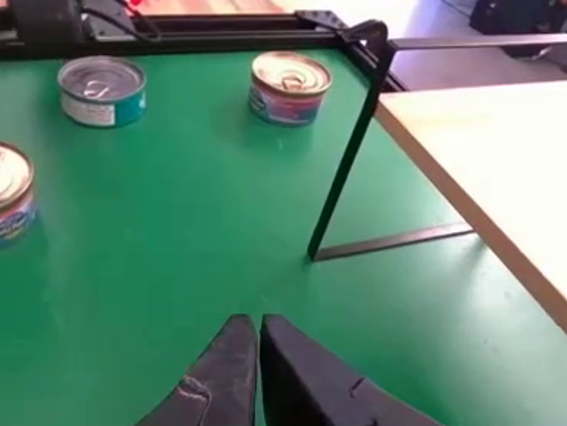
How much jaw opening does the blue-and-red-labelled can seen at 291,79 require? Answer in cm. ~7.6 cm
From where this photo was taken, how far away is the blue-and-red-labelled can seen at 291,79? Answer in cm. ~52.3 cm
